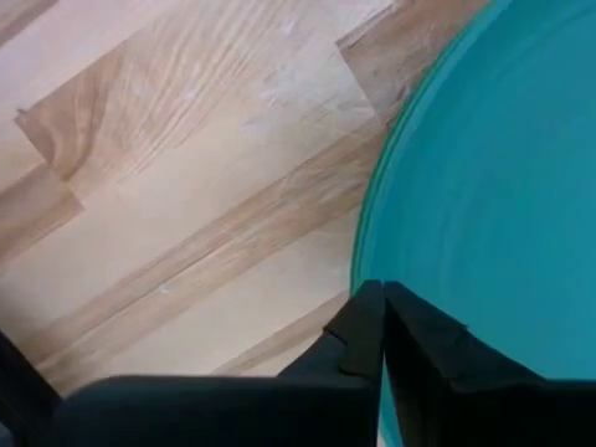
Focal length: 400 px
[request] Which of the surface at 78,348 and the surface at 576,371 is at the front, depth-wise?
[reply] The surface at 576,371
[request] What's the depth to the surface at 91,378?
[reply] 0.191 m
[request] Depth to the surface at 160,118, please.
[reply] 0.166 m
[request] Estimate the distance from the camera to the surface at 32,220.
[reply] 0.178 m
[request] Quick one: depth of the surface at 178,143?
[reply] 0.168 m
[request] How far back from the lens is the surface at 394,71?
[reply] 0.157 m
